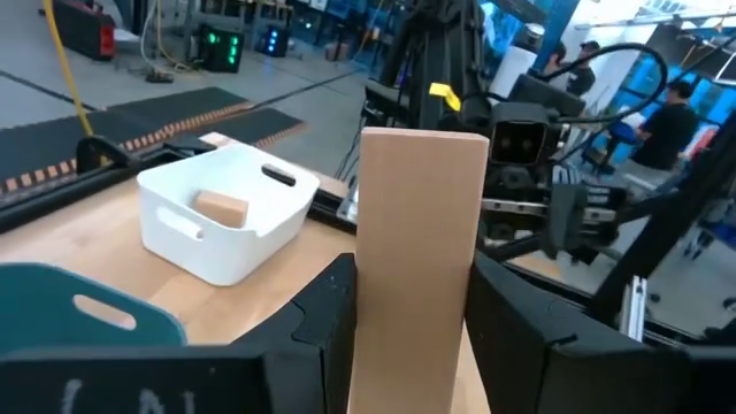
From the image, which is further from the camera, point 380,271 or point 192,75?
point 192,75

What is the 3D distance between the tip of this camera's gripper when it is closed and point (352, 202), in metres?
0.51

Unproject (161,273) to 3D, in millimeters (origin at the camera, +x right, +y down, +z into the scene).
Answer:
(-216, 65, 382)

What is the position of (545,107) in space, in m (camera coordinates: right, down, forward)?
(0.168, -0.099, 0.356)

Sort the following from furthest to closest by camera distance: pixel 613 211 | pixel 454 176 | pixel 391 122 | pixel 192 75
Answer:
pixel 192 75, pixel 391 122, pixel 613 211, pixel 454 176

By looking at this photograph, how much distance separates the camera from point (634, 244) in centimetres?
53.8

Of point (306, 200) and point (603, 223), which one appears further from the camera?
point (306, 200)

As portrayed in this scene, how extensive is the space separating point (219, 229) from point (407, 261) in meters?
0.30

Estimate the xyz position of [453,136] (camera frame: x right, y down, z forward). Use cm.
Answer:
(1.8, -1.7, 8.3)

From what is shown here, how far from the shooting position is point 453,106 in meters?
0.45

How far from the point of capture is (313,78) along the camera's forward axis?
496.5cm

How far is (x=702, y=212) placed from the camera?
48.7 cm

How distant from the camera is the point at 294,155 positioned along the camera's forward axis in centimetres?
273.8

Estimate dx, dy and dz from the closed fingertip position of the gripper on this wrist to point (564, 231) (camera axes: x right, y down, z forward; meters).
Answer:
(0.135, -0.003, 0.169)

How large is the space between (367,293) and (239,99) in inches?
145.33

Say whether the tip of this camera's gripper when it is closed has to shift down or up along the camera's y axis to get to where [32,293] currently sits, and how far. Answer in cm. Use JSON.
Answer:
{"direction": "down", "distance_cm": 3.6}

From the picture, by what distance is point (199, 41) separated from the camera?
3779mm

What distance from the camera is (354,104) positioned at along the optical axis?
470.3 centimetres

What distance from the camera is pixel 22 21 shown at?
10.672ft

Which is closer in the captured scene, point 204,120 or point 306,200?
point 306,200

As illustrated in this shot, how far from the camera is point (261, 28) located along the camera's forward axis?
469.9cm

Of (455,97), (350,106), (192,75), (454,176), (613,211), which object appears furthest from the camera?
(350,106)

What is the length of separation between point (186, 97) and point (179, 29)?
1223 millimetres

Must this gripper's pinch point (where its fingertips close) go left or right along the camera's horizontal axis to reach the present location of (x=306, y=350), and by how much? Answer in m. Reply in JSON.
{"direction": "left", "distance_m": 0.020}

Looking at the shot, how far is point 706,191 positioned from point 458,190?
56.4 centimetres

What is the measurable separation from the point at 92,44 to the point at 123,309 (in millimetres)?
3782

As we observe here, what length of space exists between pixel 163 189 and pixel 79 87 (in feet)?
9.41
